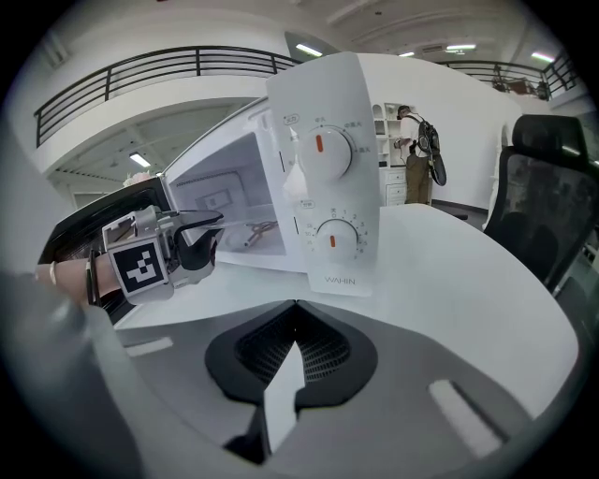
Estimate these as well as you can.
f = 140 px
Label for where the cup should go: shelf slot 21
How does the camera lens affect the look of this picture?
It is a wide fisheye view with curved lines and dark corners.
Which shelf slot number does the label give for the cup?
The label gives shelf slot 21 for the cup.
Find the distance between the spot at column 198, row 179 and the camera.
30.8 centimeters
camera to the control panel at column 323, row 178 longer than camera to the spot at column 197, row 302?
no
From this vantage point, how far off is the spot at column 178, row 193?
26.7 centimeters
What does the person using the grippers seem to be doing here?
They seem to be using a hand-held gripper to reach into a microwave, perhaps to put something in or take it out.
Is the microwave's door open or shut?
Open
